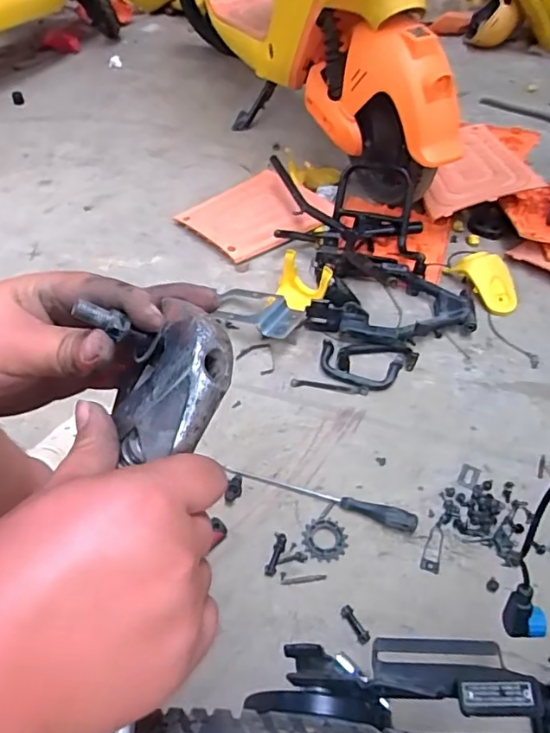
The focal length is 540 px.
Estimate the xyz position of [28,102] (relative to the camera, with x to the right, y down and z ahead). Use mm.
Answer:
(-798, -854, 1749)

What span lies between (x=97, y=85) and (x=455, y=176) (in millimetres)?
1298

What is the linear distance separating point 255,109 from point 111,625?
5.682 feet

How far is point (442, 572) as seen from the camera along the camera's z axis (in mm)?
762

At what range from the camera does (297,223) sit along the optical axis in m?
1.286

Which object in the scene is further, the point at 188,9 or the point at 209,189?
the point at 188,9

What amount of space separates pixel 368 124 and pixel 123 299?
112.4cm

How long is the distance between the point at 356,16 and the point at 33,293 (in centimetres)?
114.3

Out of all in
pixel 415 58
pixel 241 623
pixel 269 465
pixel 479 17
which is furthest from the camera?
pixel 479 17

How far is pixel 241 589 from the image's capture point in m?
0.736

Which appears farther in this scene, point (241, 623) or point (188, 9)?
point (188, 9)

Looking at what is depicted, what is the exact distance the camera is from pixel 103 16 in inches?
82.23

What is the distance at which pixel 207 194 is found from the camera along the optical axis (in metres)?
1.440

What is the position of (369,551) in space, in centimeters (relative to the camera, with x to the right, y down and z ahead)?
(13.6, 26.5, 77.8)

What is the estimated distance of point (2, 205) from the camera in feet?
4.407

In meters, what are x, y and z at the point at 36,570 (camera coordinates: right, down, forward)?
(-0.080, 0.068, 0.181)

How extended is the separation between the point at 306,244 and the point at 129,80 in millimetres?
1160

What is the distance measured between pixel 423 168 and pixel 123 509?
1.156 meters

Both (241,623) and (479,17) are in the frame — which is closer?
(241,623)

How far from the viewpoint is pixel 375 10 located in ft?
3.689

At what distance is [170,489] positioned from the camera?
0.210 metres

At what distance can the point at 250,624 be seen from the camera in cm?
70.7

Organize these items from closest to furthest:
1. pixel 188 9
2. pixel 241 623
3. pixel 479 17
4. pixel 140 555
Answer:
1. pixel 140 555
2. pixel 241 623
3. pixel 188 9
4. pixel 479 17
